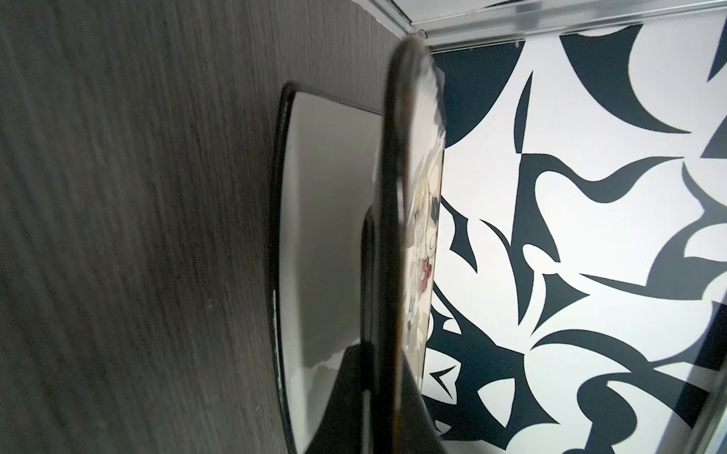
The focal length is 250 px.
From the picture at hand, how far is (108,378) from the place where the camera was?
81mm

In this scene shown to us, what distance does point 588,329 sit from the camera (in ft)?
1.323

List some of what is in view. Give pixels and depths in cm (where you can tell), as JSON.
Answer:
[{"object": "white square plate", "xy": [322, 197]}, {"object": "table", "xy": [137, 235], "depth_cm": 8.3}]

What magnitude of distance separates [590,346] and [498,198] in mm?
268

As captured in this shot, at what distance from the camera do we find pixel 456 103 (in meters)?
0.404

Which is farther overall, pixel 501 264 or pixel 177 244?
pixel 501 264

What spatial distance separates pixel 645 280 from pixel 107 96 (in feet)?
1.802

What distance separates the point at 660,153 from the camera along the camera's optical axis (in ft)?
1.034

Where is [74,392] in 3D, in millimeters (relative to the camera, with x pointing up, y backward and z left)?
(-48, -75, 88)

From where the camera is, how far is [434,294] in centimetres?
50.7

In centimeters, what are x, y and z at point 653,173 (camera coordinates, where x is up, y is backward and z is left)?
(5.3, -32.3, -35.8)

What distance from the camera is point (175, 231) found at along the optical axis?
9.3cm

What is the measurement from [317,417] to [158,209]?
0.489 feet

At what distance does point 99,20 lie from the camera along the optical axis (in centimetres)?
7.0

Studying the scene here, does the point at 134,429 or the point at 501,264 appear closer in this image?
the point at 134,429

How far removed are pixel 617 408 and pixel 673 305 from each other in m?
0.190

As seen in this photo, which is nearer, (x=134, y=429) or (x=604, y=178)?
(x=134, y=429)

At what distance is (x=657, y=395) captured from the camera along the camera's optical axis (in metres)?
0.382
